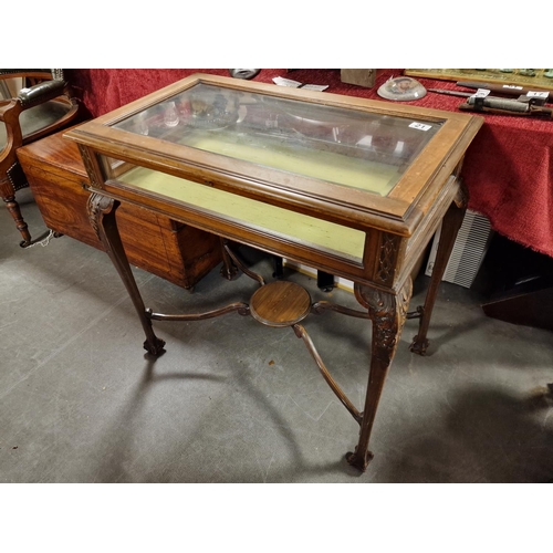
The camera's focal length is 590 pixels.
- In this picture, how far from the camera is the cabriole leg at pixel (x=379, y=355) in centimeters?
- About 135 cm.
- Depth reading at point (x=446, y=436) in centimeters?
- About 174 cm.
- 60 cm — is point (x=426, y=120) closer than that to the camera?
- No.
